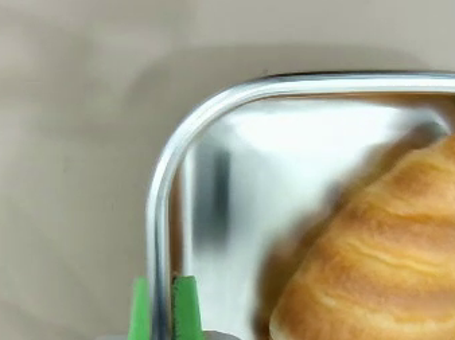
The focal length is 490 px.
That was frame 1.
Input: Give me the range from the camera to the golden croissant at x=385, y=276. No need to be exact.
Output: 15 cm.
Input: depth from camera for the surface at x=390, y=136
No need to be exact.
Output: 17 cm.
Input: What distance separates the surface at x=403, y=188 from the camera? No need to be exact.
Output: 15 cm.
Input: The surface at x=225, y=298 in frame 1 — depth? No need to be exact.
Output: 18 cm.
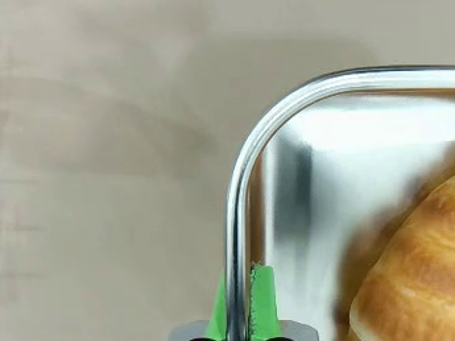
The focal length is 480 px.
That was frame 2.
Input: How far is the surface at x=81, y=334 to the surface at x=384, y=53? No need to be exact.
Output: 30 cm.
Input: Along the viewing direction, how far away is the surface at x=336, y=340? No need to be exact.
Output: 19 cm.
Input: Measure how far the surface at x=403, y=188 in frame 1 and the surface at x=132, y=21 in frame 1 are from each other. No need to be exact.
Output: 11 cm.
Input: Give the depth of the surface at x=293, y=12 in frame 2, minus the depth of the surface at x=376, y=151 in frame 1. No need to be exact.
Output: 11 cm.
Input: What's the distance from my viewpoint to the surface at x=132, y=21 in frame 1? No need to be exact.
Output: 16 cm.
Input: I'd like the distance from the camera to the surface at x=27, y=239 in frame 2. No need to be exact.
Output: 32 cm.
